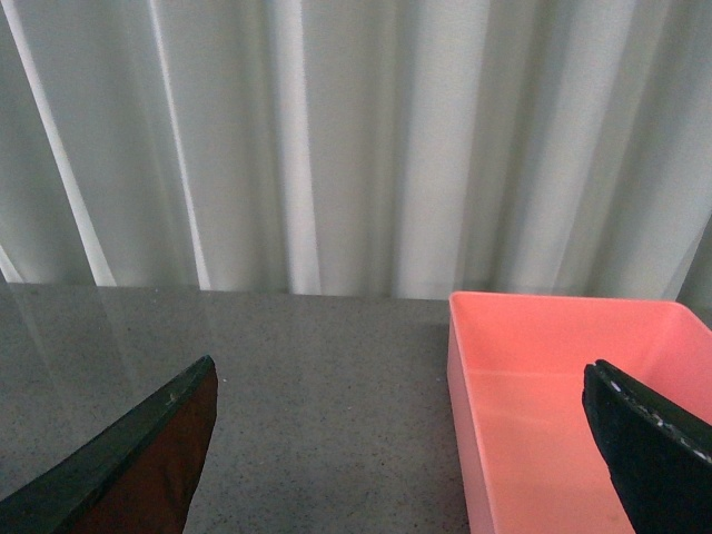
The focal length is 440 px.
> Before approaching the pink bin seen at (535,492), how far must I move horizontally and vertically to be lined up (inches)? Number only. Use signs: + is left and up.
[-6.0, -11.9]
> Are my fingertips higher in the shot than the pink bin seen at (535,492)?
yes
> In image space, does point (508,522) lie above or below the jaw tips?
below
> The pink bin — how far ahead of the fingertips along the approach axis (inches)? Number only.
6.7
